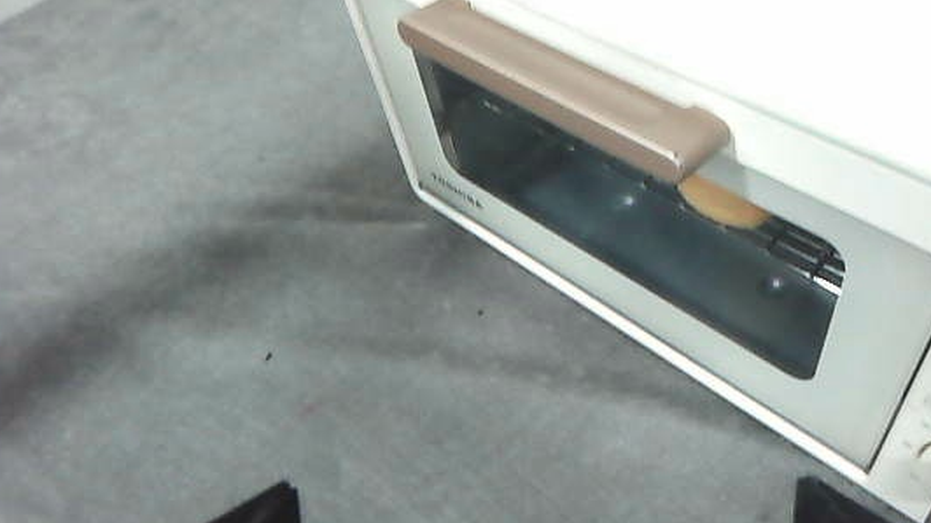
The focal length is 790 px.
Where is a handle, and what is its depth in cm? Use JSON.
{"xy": [665, 139], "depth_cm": 24.6}
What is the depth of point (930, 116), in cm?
22.0
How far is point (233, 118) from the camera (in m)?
0.60
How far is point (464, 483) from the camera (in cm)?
39.8
